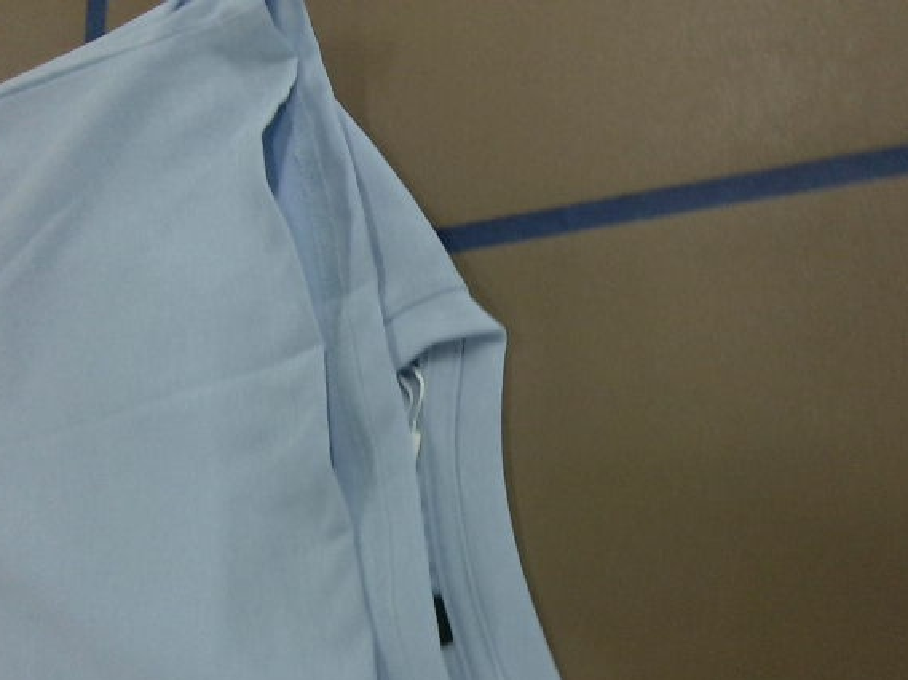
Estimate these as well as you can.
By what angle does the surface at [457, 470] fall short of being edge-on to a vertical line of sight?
88°

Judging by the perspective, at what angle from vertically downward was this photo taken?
23°

